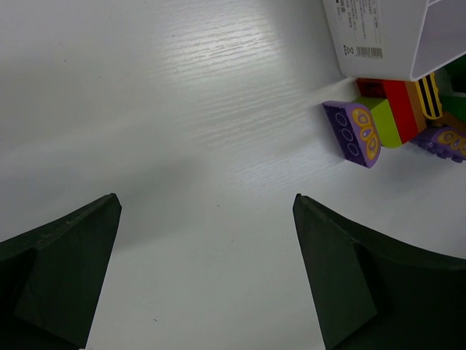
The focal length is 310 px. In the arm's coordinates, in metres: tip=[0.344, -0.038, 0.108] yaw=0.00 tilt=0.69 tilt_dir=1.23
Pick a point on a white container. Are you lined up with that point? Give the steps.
White container: at (397, 26)
Spot straight below the gripper: (176, 159)
Gap right in the image ≈ 0.131 m
Gap up in the image ≈ 0.092 m
Image right, in the arm's axes = (cos(yaw), sin(yaw)) = (cos(0.00), sin(0.00)) = (1.000, 0.000)
Image up, in the arm's axes = (-sin(yaw), cos(yaw)) = (0.000, 1.000)
Move = gap right × image right + gap up × image up = 0.131 × (1.000, 0.000) + 0.092 × (0.000, 1.000) = (0.131, 0.092) m
Goal = tip + move = (0.344, -0.038) + (0.131, 0.092) = (0.475, 0.054) m
Length of the move = √(0.131² + 0.092²) = 0.160 m
Lined up (within 0.02 m)? 0.160 ≥ 0.02, so no
